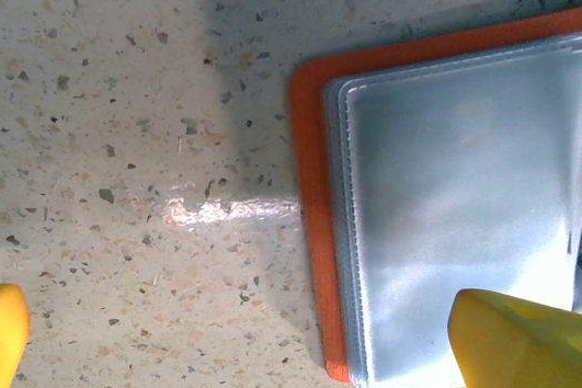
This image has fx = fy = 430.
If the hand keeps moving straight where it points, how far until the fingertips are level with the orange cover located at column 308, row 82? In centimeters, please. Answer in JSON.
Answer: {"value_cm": 2.6}
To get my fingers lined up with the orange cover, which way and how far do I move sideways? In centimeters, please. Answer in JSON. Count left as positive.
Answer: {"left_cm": -1.6}
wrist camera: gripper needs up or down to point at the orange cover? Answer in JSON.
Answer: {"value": "up"}
